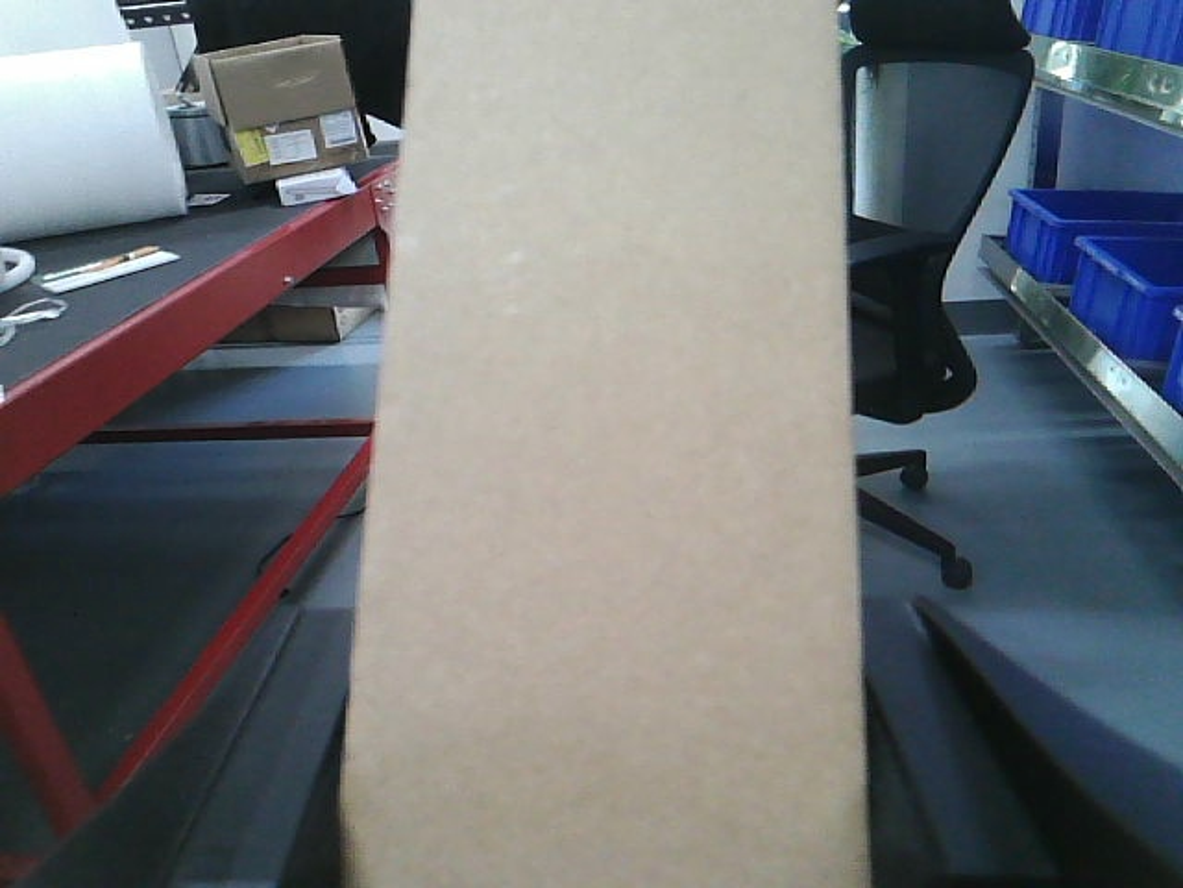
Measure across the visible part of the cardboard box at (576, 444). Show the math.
Physical span: about 4.4 cm
Edges: (376, 444), (851, 444)
Span in the image = 851 - 376 = 475 px
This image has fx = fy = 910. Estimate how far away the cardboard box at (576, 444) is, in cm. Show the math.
Distance = focal length * physical span / span in the image = 910 * 4.4 / 475 = 8.4 cm
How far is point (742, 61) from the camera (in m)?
0.095
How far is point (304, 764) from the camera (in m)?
0.078
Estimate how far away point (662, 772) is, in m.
0.079
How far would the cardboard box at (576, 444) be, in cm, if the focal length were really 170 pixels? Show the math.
Distance = focal length * physical span / span in the image = 170 * 4.4 / 475 = 1.6 cm
